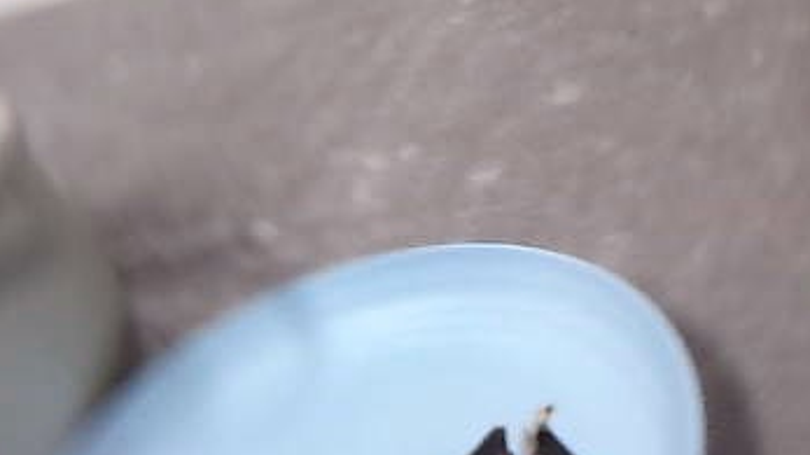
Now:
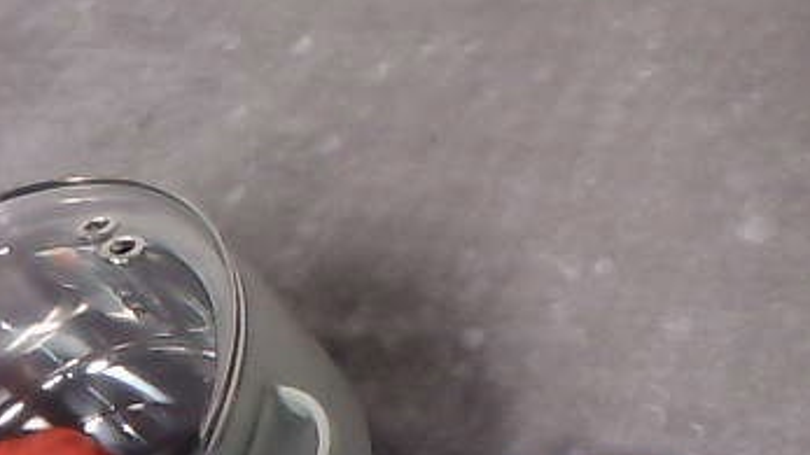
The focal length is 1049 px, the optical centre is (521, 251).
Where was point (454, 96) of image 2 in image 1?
[269, 71]
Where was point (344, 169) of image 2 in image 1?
[147, 140]
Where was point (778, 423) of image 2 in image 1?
[590, 223]
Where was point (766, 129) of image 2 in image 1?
[577, 28]
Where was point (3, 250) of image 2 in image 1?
out of view
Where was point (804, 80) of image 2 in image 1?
out of view
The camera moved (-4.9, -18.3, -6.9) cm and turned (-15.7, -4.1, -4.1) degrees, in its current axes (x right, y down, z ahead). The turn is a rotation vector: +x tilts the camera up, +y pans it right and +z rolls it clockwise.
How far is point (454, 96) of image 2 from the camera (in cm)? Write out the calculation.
In image 1: (269, 71)
Lens distortion: small
With the camera's turn undone = (269, 71) rotated by (15.7, 4.1, 4.1) degrees = (353, -260)
Parallax in y = -260 - 96 = -356 px
Pixels from centre = -260 - 251 = -511 px
Depth = (focal length · move down - pixels from centre · move ahead) / parallax = (1049 · (-18.3) - (-511) · (-6.9)) / (-356) = (-19196.7 - 3525.9) / (-356) = -22722.6 / (-356) = 63.8 cm
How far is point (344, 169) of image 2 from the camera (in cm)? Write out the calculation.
In image 1: (147, 140)
Lens distortion: small
With the camera's turn undone = (147, 140) rotated by (15.7, 4.1, 4.1) degrees = (226, -187)
Parallax in y = -187 - 169 = -356 px
Pixels from centre = -187 - 251 = -438 px
Depth = (focal length · move down - pixels from centre · move ahead) / parallax = (1049 · (-18.3) - (-438) · (-6.9)) / (-356) = (-19196.7 - 3022.2) / (-356) = -22218.9 / (-356) = 62.4 cm
